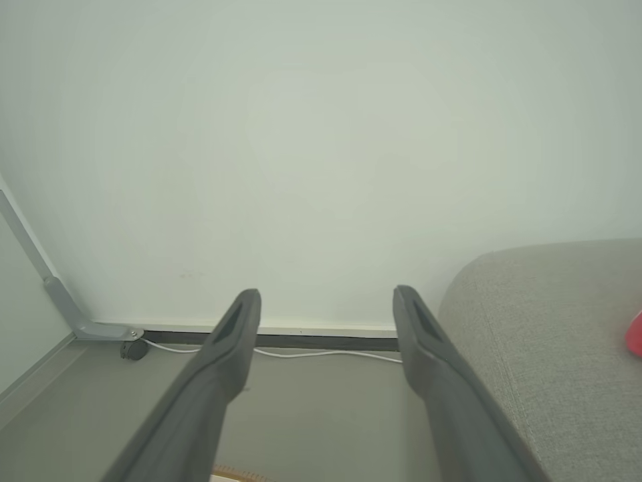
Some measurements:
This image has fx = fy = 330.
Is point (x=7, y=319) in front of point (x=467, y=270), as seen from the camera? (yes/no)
no

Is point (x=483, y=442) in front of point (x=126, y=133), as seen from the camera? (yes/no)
yes

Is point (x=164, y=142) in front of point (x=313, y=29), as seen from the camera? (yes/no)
no

